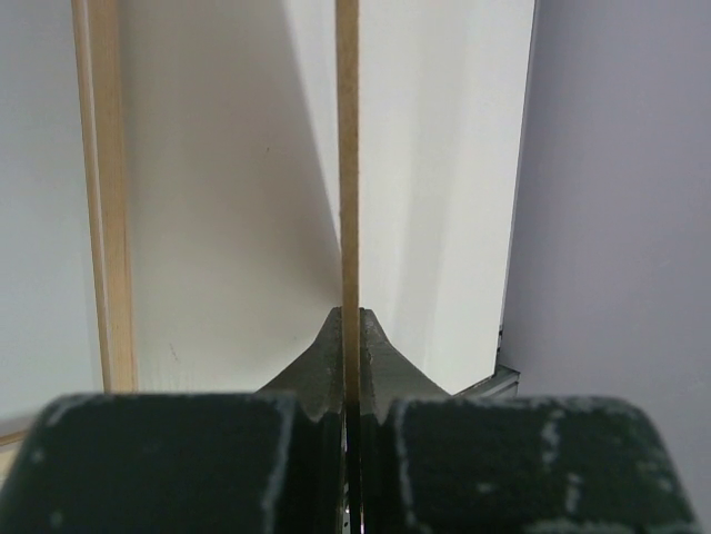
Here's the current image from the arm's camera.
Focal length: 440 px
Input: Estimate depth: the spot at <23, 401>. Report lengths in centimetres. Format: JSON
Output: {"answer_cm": 25.8}
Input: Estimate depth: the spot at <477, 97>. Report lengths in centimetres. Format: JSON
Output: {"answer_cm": 53.0}
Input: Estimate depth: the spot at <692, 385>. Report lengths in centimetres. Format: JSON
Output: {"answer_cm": 57.6}
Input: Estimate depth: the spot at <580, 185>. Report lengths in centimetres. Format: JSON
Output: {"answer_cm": 65.0}
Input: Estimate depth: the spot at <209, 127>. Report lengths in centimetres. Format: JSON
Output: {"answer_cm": 30.9}
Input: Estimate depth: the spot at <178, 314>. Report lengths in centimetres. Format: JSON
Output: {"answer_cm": 31.7}
